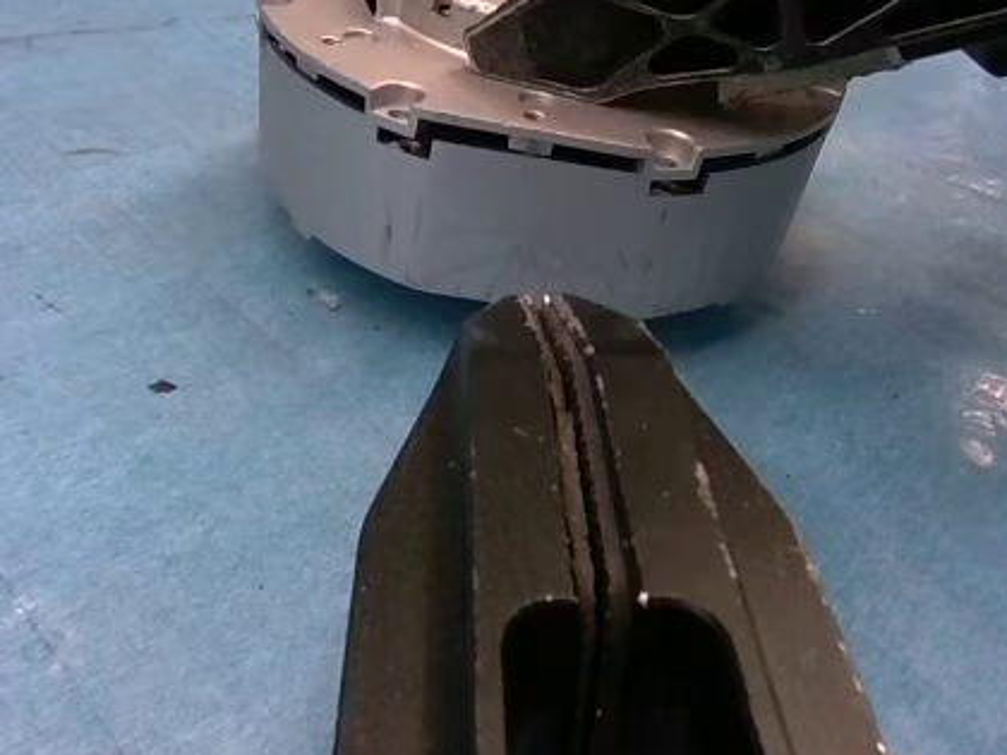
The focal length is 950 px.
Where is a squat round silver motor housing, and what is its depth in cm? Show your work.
Position in the image: (473, 185)
Opposite edges: (259, 82), (820, 141)
Apparent size = sqrt((820 - 259)^2 + (141 - 82)^2) = 564 px
Real size ≈ 8.2 cm
Depth = focal length * real size / apparent size = 950 * 8.2 / 564 = 13.8 cm
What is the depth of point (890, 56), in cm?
11.9
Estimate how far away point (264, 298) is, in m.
0.147
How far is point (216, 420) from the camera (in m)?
0.124
